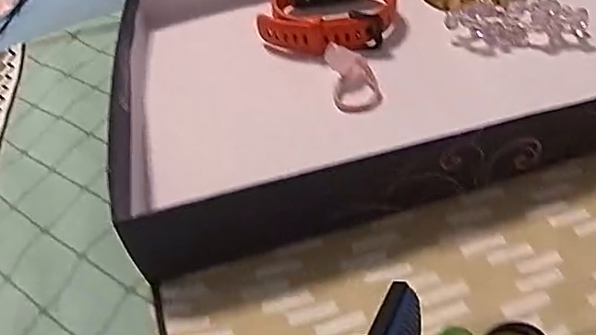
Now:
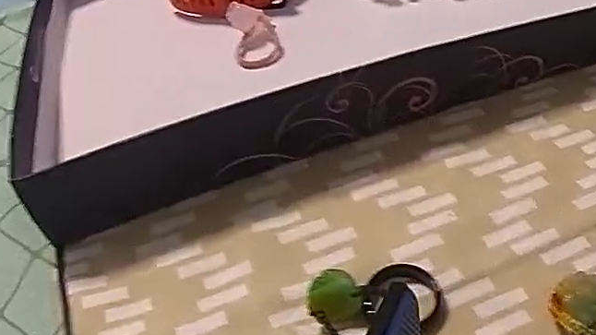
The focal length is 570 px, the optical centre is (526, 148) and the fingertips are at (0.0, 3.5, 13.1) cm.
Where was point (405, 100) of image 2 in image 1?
[512, 158]
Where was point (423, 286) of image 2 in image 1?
out of view
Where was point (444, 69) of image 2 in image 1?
[550, 131]
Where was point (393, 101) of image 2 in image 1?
[501, 159]
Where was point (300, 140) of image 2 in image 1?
[411, 194]
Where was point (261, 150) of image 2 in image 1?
[371, 202]
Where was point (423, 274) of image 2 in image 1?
[534, 331]
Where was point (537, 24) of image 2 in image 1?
out of view
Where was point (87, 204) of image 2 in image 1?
[191, 245]
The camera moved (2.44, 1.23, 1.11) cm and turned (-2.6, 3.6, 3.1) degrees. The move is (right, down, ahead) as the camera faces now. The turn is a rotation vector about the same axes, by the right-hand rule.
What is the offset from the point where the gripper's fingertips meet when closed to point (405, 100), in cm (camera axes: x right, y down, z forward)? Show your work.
In image 1: (512, 158)
Lens distortion: small
With the camera's turn undone = (512, 158) rotated by (2.6, -3.6, -3.1) degrees = (476, 134)
Disparity in x = 476 - 405 = 71 px
Pixels from centre = 476 - 526 = -50 px
Depth = (focal length * move right - pixels from centre * move ahead) / disparity = (570 * 2.44 - (-50) * 1.11) / 71 = (1390.8 - (-55.5)) / 71 = 1446.3 / 71 = 20.4 cm
Right of the camera = (x - centre x) * depth / focal length = (405 - 526) * 20.4 / 570 = -4.3 cm
Down from the camera = (y - centre y) * depth / focal length = (100 - 148) * 20.4 / 570 = -1.7 cm
Offset = (right, down, depth) - fingertips = (-4.3, -1.7, 20.4) - (0.0, 3.5, 13.1) = (-4.3, -5.2, 7.3) cm
Would closing now pinch that exact spot? no
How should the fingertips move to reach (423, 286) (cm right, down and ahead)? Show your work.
In image 1: out of view, so can't triangulate
Estimated depth: about 15.9 cm
Right of the camera: about -2.9 cm
Down from the camera: about 4.0 cm
Offset = (right, down, depth) - fingertips = (-2.9, 4.0, 15.9) - (0.0, 3.5, 13.1) = (-2.9, 0.5, 2.8) cm
Would closing now pinch that exact spot? no
